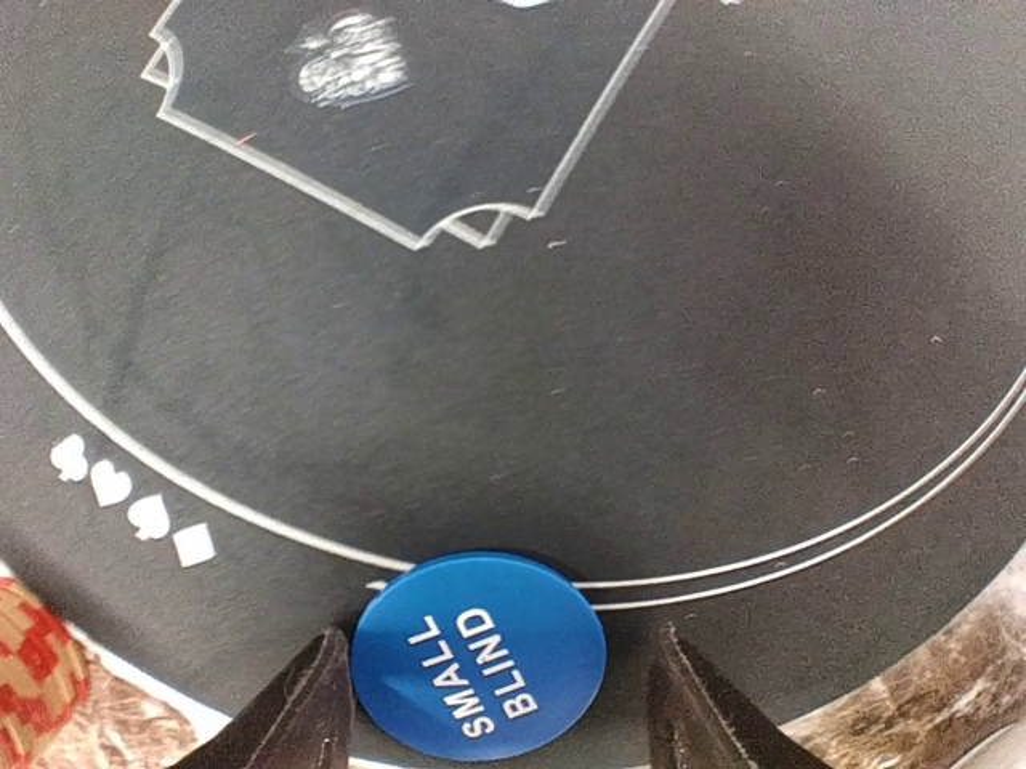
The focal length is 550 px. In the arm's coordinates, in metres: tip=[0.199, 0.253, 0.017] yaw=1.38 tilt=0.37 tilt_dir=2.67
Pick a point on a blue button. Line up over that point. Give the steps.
Blue button: at (478, 652)
Spot straight below the gripper: (500, 664)
Error right in the image ≈ -0.004 m
Error up in the image ≈ 0.007 m
Image right, in the arm's axes = (cos(yaw), sin(yaw)) = (cos(1.38), sin(1.38)) = (0.190, 0.982)
Image up, in the arm's axes = (-sin(yaw), cos(yaw)) = (-0.982, 0.190)
Move = error right * image right + error up * image up = -0.004 * (0.190, 0.982) + 0.007 * (-0.982, 0.190) = (-0.008, -0.003) m
Target = tip + move = (0.199, 0.253) + (-0.008, -0.003) = (0.191, 0.250) m
Distance to move = sqrt((-0.008)^2 + (-0.003)^2) = 0.009 m
Lined up before the move (within 0.02 m)? 0.009 < 0.02, so yes
